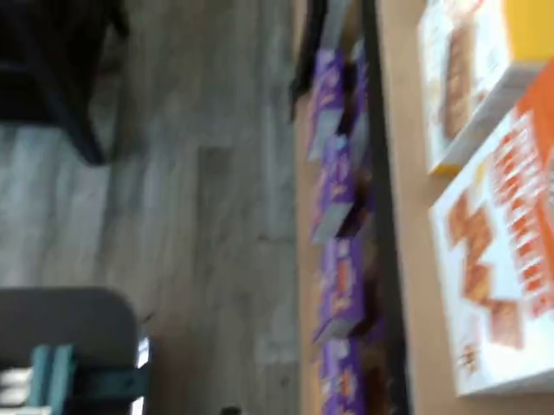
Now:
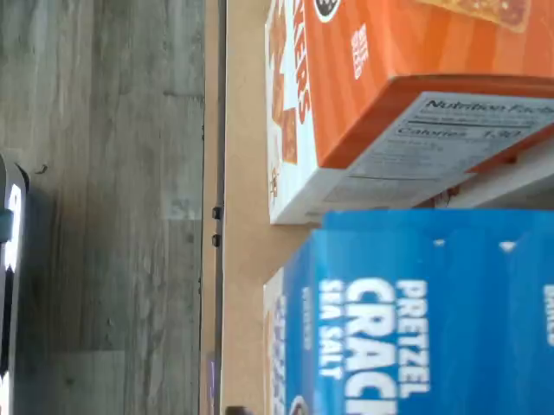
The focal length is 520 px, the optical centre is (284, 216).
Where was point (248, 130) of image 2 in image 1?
[427, 303]
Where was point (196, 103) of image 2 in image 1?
[287, 245]
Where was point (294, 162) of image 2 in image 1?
[516, 348]
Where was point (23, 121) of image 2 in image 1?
[132, 270]
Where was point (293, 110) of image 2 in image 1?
[512, 298]
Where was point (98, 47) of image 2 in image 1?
[199, 202]
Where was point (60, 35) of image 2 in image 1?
[166, 193]
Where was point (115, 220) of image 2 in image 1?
[213, 365]
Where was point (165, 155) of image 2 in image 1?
[260, 298]
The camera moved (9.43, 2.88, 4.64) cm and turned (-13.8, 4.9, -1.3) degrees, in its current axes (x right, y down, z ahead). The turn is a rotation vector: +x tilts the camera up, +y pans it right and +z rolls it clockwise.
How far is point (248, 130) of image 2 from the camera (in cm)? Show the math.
Same point in image 1: (427, 303)
Lens distortion: small
With the camera's turn undone = (427, 303) rotated by (13.8, -4.9, 1.3) degrees = (378, 179)
Parallax in x = 378 − 248 = 130 px
Pixels from centre = 378 − 284 = 94 px
Depth = (focal length × move right − pixels from centre × move ahead) ÷ parallax = (520 × 9.43 − 94 × 4.64) ÷ 130 = (4903.6 − 436.16) ÷ 130 = 4467.44 ÷ 130 = 34.4 cm
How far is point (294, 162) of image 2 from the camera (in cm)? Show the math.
Same point in image 1: (516, 348)
Lens distortion: small
With the camera's turn undone = (516, 348) rotated by (13.8, -4.9, 1.3) degrees = (457, 222)
Parallax in x = 457 − 294 = 163 px
Pixels from centre = 457 − 284 = 173 px
Depth = (focal length × move right − pixels from centre × move ahead) ÷ parallax = (520 × 9.43 − 173 × 4.64) ÷ 163 = (4903.6 − 802.72) ÷ 163 = 4100.88 ÷ 163 = 25.2 cm
